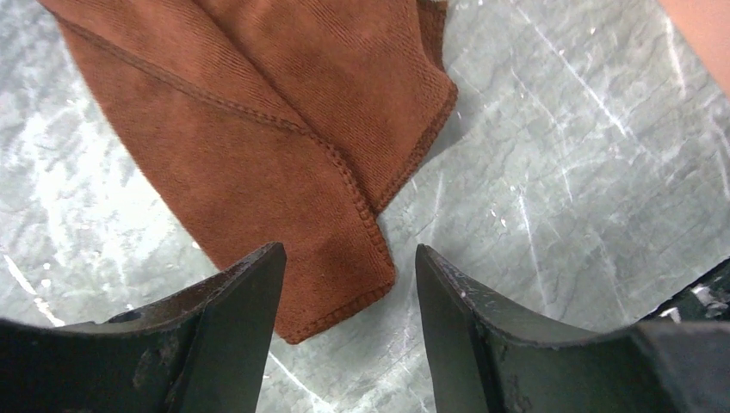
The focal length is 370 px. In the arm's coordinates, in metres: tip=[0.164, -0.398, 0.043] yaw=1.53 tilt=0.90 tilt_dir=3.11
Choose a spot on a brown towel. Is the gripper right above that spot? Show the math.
Brown towel: pixel (277, 101)
Spot straight below the gripper: (351, 246)
Gap right in the image ≈ -0.037 m
Gap up in the image ≈ 0.069 m
Image right, in the arm's axes = (cos(yaw), sin(yaw)) = (cos(1.53), sin(1.53)) = (0.041, 0.999)
Image up, in the arm's axes = (-sin(yaw), cos(yaw)) = (-0.999, 0.041)
Move = gap right × image right + gap up × image up = -0.037 × (0.041, 0.999) + 0.069 × (-0.999, 0.041) = (-0.070, -0.034) m
Target = tip + move = (0.164, -0.398) + (-0.070, -0.034) = (0.094, -0.432) m
Distance to move = √((-0.070)² + (-0.034)²) = 0.078 m
Lined up (within 0.02 m)? 0.078 ≥ 0.02, so no
